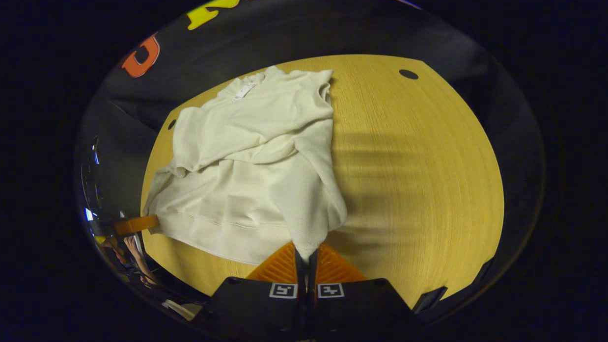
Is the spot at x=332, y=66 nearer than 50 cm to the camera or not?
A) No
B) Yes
B
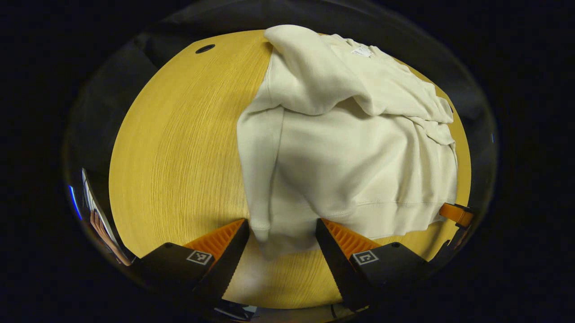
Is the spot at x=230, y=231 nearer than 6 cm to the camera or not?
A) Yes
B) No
B
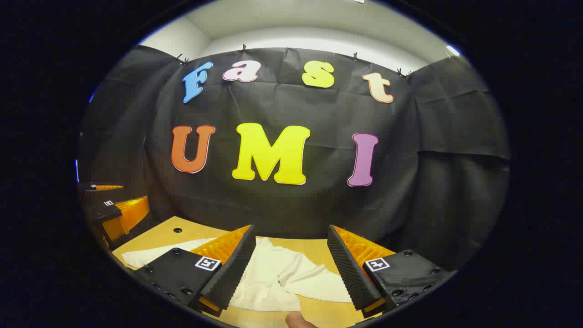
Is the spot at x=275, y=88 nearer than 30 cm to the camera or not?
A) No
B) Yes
A
